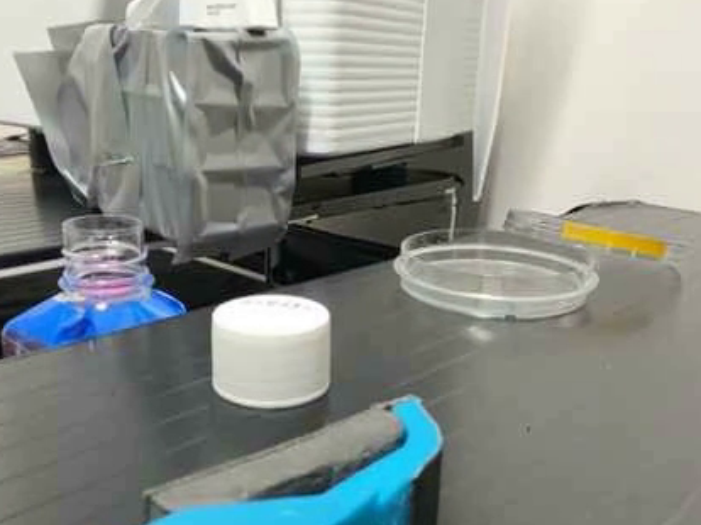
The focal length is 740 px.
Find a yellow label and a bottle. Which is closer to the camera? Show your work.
Yellow label: pixel (654, 251), depth ≈ 40.9 cm
Bottle: pixel (109, 295), depth ≈ 31.6 cm
Comparison: 31.6 < 40.9
Closer to the camera: bottle
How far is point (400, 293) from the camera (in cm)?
35.3
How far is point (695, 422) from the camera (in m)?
0.231
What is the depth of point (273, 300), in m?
0.255
